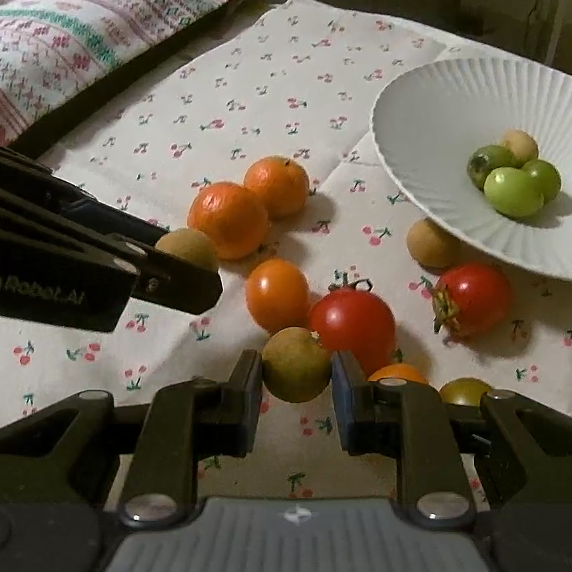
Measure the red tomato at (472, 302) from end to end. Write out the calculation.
Actual span: about 3.3 cm
Edges: (470, 263), (475, 335)
Span in the image = sqrt((475 - 470)^2 + (335 - 263)^2) = 72 px
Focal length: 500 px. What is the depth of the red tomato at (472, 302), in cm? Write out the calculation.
Distance from the camera = focal length * actual span / span in the image = 500 * 3.3 / 72 = 22.9 cm
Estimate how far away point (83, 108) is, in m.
0.370
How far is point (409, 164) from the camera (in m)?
0.266
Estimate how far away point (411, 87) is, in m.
0.312
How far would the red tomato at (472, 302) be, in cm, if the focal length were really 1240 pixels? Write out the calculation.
Distance from the camera = focal length * actual span / span in the image = 1240 * 3.3 / 72 = 56.8 cm
